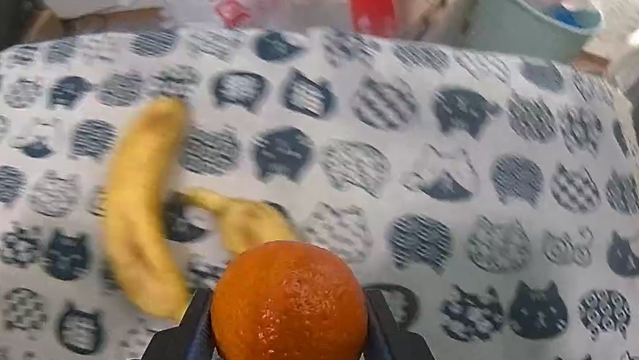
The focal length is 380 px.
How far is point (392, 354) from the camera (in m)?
0.082
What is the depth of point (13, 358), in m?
0.193
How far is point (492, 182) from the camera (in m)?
0.221
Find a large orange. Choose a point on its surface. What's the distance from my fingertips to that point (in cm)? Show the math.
Where the fingertips would meet: at (289, 310), depth ≈ 12.9 cm
Large orange: at (288, 305), depth ≈ 9.0 cm
Forward = object depth − fingertip depth = 9.0 − 12.9 = -3.9 cm
Right of the fingertips ≈ -0.1 cm
Down from the fingertips ≈ -1.2 cm
Total distance = √(forward² + right² + down²) = √((-3.9)² + (-0.1)² + (-1.2)²) = 4.1 cm
